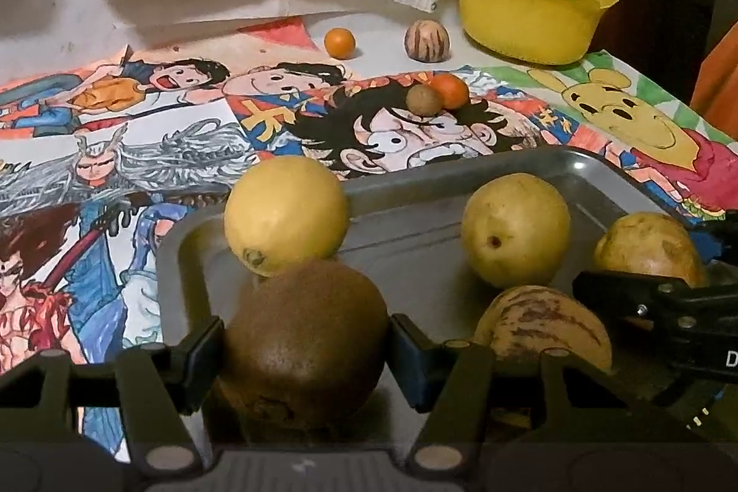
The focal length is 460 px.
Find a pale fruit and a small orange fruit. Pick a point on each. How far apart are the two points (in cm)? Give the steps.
Pale fruit: pixel (287, 207), depth ≈ 19.1 cm
Small orange fruit: pixel (452, 91), depth ≈ 35.2 cm
Difference across the image ≈ 16.1 cm
Depth difference = 35.2 − 19.1 = 16.1 cm
Straight-line distance = √(difference across the image² + depth difference²) = √(16.1² + 16.1²) = 22.8 cm
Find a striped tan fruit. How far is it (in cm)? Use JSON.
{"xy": [428, 43], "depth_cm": 44.7}
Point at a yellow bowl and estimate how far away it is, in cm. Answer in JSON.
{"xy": [538, 26], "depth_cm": 42.2}
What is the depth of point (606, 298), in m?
0.156
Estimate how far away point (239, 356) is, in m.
0.133
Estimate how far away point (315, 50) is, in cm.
48.2
